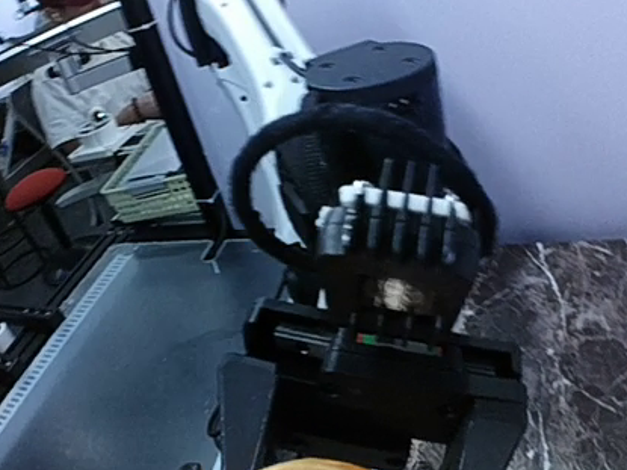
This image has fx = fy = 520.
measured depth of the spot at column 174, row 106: 707 mm
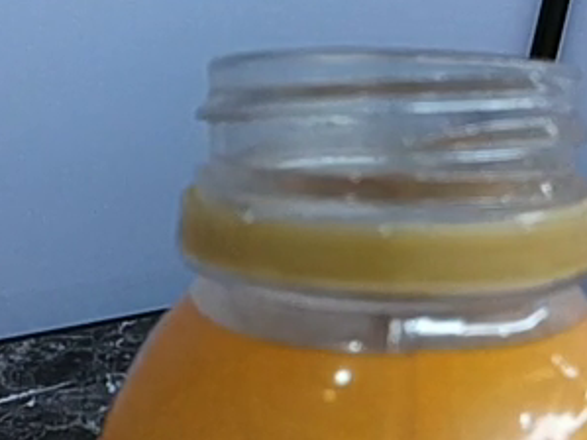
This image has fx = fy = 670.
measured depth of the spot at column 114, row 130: 648 mm
